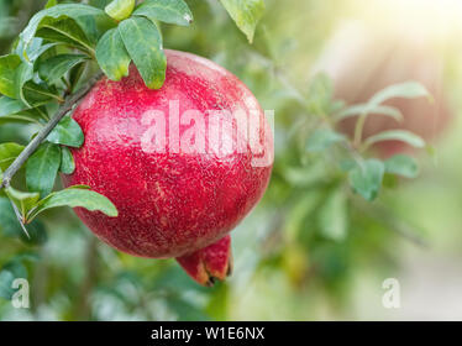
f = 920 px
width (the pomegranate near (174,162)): 9.2 centimetres
